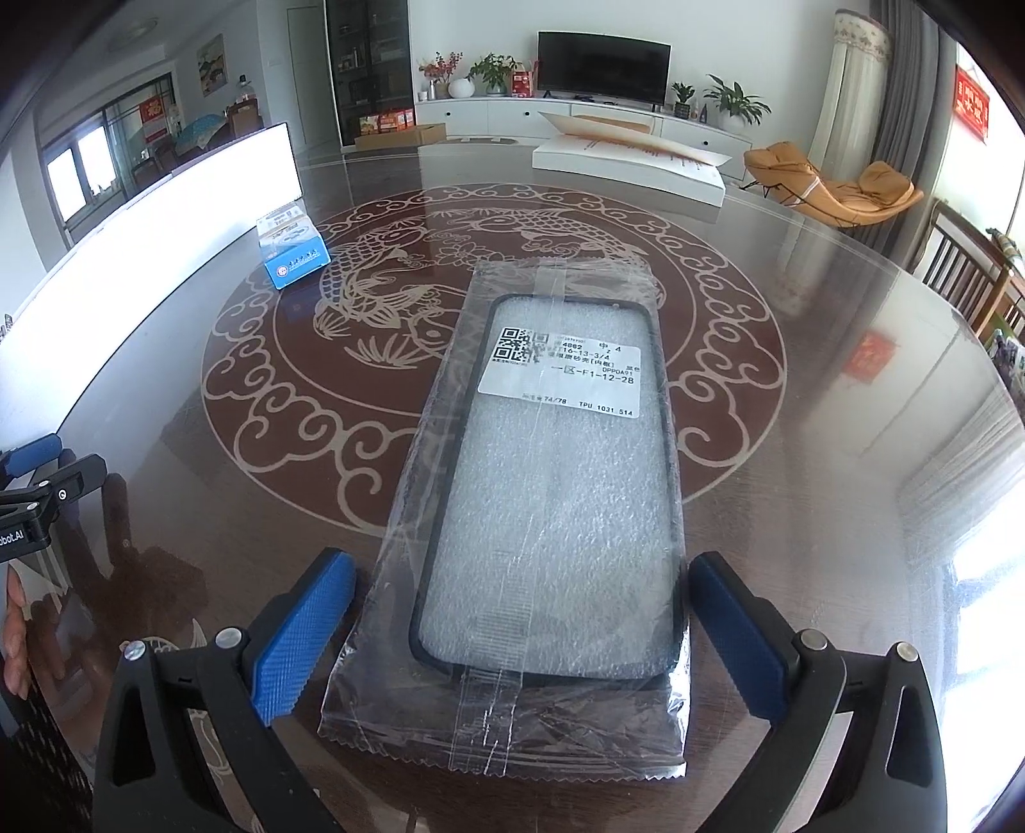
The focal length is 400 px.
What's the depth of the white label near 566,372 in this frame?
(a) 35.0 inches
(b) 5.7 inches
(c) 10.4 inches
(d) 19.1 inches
(b) 5.7 inches
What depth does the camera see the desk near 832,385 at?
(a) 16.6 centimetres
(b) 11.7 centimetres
(a) 16.6 centimetres
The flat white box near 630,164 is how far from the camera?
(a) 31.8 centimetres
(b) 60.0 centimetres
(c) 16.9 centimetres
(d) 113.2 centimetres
(a) 31.8 centimetres
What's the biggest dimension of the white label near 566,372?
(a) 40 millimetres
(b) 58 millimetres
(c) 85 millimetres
(b) 58 millimetres
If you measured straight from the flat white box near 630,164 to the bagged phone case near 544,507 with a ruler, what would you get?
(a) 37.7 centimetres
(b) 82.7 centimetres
(a) 37.7 centimetres
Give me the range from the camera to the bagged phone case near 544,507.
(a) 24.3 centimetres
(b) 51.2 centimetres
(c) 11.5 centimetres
(c) 11.5 centimetres
